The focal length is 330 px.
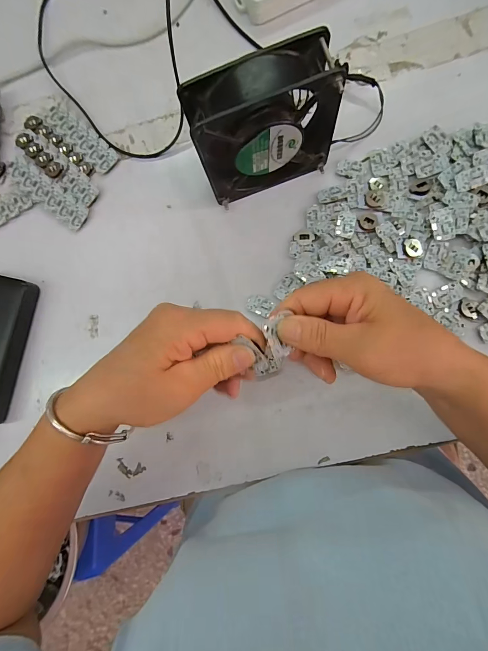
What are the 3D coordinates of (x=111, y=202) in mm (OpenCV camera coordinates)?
(-149, -138, 366)

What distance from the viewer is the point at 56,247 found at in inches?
14.55

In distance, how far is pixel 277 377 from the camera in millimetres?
326

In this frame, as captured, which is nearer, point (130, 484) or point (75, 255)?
point (130, 484)

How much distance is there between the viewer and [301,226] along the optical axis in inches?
13.22

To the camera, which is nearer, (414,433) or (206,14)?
(414,433)

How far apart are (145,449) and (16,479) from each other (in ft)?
0.454

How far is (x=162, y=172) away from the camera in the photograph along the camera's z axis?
0.365m

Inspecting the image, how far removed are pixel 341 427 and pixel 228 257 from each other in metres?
0.205

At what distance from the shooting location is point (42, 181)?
0.366m

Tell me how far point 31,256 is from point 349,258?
35.3 centimetres

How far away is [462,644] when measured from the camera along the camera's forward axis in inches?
6.30

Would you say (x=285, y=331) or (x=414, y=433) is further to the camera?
(x=414, y=433)

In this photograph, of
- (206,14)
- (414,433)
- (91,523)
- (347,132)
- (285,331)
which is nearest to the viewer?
(285,331)

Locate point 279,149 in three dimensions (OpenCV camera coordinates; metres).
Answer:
(0.031, -0.156, 0.290)

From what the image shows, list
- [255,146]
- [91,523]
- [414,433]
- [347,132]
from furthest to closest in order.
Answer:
1. [91,523]
2. [347,132]
3. [414,433]
4. [255,146]

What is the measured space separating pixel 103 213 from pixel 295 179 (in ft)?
0.707

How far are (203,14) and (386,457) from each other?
1.714 feet

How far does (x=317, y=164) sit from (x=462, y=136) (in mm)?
139

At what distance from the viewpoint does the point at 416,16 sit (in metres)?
0.343

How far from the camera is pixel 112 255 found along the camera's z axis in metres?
0.362

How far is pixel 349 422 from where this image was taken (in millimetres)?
318

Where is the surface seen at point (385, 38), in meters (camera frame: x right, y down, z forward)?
(0.151, -0.306, 0.347)
